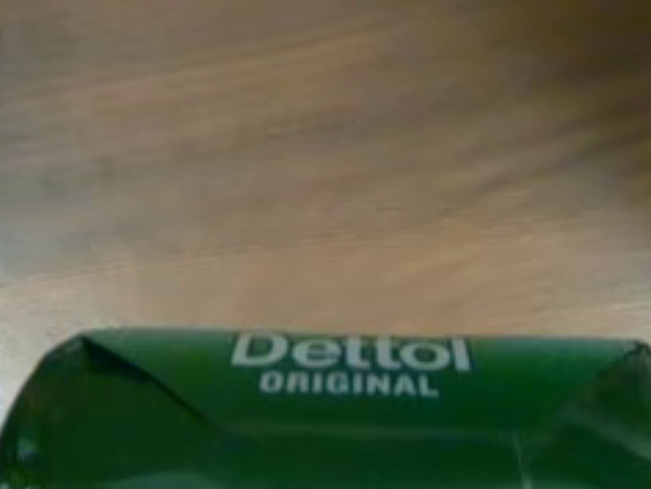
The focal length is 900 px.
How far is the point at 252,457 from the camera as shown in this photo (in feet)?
0.203

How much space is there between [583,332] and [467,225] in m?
0.036

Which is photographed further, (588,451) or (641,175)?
(641,175)

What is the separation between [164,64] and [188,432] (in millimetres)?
113

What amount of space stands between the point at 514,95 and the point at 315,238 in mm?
47

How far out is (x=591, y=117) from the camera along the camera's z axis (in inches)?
6.62

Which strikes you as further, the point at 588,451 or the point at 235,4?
the point at 235,4

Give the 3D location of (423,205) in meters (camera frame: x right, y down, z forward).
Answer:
(0.019, -0.007, 0.176)

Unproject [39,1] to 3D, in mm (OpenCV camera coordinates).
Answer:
(-49, -42, 162)

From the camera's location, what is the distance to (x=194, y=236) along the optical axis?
0.592ft

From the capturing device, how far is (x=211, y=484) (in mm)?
60

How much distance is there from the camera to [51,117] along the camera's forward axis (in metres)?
0.171

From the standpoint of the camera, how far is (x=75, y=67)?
6.55 inches

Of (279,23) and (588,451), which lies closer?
(588,451)

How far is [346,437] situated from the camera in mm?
63

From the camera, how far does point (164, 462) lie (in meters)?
0.062

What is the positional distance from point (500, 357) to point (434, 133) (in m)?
0.106

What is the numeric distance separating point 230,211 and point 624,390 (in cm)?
12.0

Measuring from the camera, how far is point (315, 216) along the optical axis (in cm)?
17.8

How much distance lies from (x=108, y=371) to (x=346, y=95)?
4.23 inches

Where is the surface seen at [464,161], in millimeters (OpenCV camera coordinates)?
(27, -15, 173)
